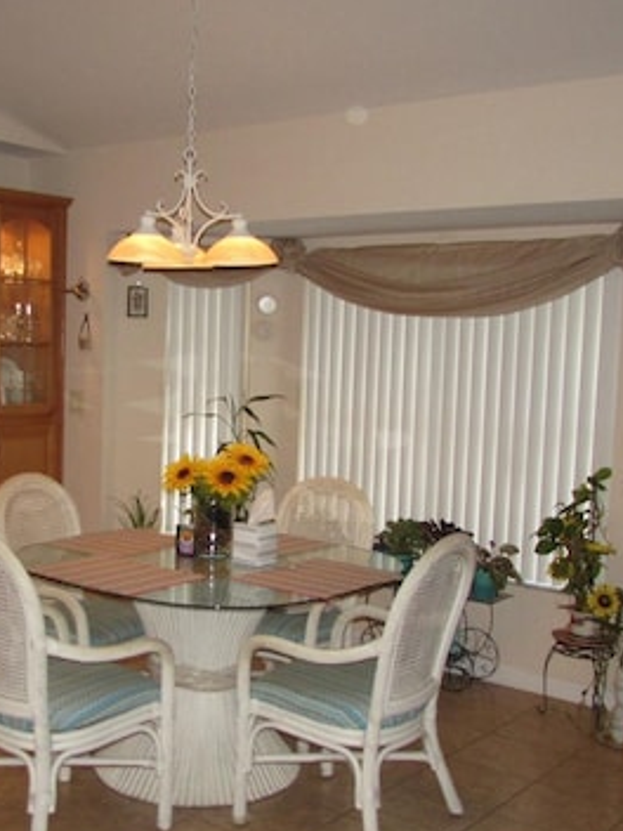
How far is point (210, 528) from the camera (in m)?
3.545
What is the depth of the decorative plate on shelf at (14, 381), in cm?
530.1
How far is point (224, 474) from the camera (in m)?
3.471
